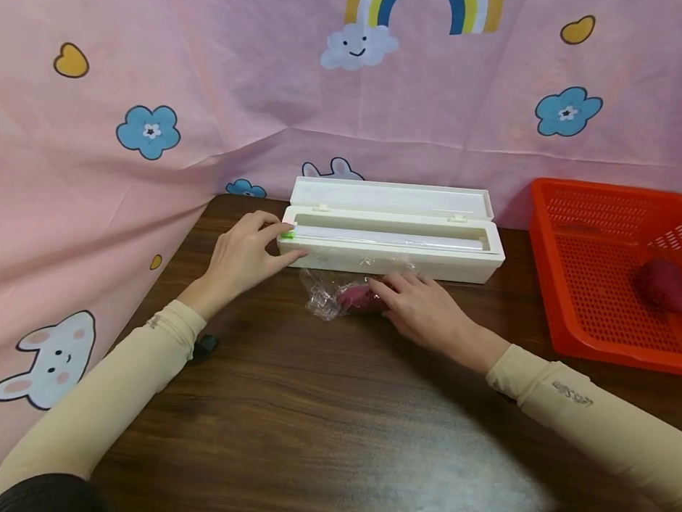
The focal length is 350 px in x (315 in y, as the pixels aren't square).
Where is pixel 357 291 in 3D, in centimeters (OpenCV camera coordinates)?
(2.3, 5.7, 49.9)

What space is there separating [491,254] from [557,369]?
0.208 metres

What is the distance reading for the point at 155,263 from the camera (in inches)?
22.15

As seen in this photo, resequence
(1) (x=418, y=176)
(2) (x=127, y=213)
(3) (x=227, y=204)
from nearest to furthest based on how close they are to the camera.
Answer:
1. (2) (x=127, y=213)
2. (1) (x=418, y=176)
3. (3) (x=227, y=204)

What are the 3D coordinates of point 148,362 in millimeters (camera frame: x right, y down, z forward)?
(-199, 123, 358)

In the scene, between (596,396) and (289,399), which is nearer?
(596,396)

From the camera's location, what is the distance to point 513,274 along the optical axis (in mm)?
590

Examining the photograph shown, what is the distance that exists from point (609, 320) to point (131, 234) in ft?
2.354

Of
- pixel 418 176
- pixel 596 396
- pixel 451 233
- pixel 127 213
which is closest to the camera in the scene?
pixel 596 396

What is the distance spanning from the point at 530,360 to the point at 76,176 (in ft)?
1.777

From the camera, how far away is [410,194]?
0.602 meters

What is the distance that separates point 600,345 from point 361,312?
0.286 m

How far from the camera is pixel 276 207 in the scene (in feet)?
2.328

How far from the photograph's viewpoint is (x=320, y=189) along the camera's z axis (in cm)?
59.8

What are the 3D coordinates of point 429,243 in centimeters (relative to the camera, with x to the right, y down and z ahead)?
(13.8, -2.2, 54.3)

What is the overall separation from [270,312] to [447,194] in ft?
1.216

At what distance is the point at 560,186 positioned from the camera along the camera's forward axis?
60.1 centimetres

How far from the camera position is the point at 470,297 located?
0.569 meters

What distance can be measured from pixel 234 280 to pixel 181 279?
0.638ft

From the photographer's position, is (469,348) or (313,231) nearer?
(469,348)

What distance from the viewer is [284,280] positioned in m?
0.604

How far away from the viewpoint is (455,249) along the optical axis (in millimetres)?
532

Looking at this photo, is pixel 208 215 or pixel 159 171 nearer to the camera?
pixel 159 171
